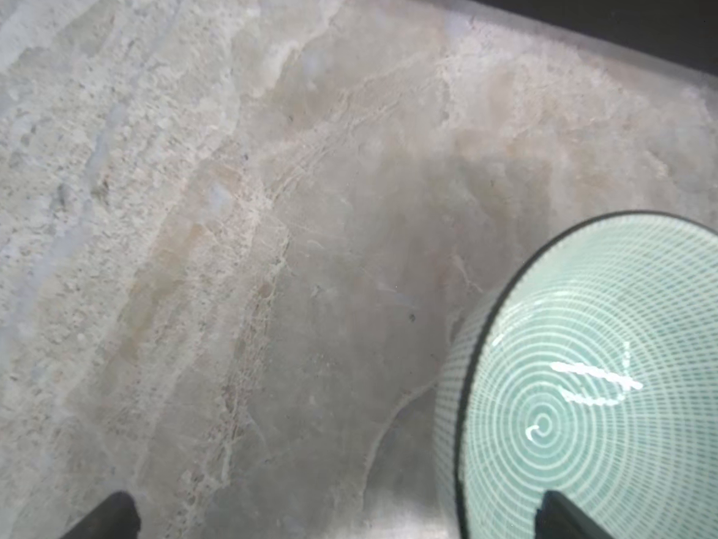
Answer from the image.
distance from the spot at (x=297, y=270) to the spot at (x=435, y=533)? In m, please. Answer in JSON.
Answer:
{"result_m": 0.097}
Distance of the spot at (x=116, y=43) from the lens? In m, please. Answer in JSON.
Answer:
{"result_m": 0.135}
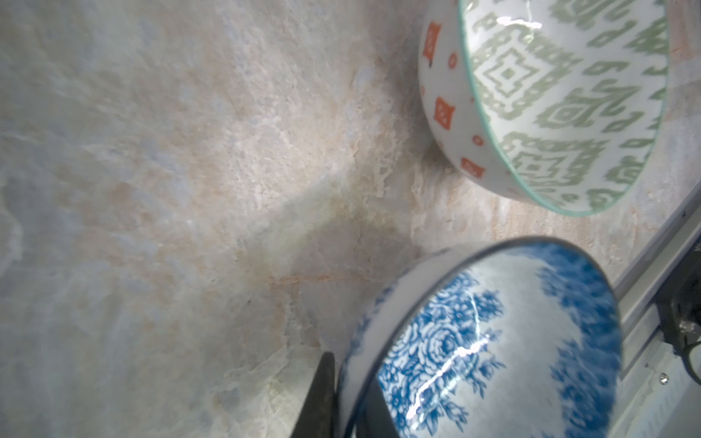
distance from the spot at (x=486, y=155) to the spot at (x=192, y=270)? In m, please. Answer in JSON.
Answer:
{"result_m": 0.114}
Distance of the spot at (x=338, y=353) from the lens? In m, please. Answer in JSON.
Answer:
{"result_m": 0.121}
